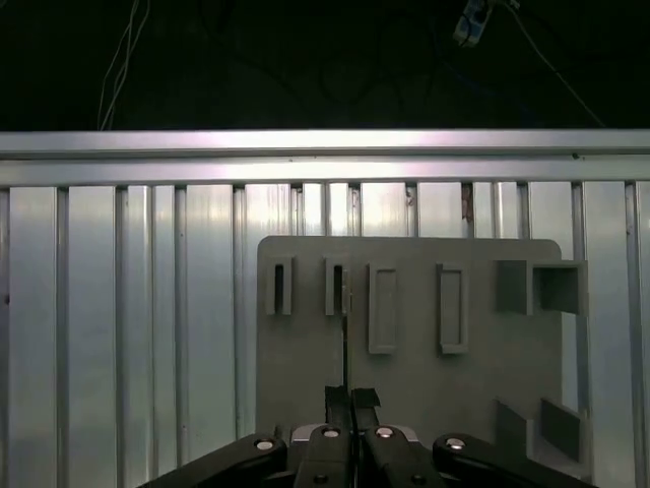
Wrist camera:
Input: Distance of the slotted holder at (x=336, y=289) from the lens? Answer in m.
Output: 0.255
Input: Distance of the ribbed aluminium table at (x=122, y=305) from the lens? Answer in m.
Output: 0.272
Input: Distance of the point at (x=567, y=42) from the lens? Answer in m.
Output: 1.154
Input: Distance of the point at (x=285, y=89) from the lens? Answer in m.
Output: 1.114
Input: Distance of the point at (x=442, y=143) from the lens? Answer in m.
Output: 0.281
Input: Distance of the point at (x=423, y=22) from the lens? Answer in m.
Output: 1.130
